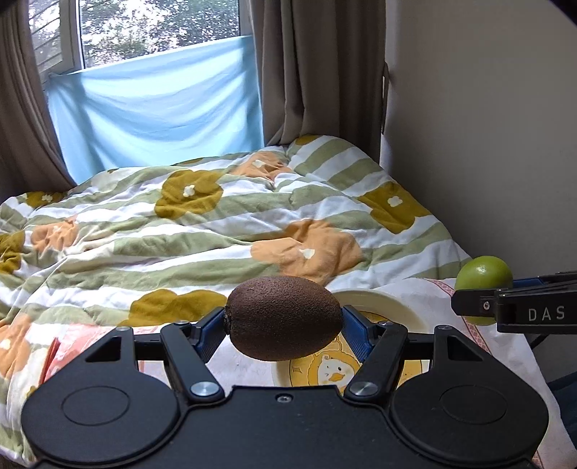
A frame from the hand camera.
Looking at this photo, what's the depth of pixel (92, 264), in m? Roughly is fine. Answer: I'd say 0.67 metres.
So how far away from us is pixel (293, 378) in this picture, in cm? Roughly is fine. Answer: Pixel (293, 378) sits about 28 centimetres away.
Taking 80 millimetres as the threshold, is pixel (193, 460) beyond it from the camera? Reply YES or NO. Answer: NO
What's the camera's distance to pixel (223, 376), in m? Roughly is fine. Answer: I'd say 0.29 metres.
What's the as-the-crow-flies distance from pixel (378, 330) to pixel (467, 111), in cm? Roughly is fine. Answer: It's about 100 centimetres.
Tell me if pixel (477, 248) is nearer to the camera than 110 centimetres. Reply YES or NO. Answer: YES
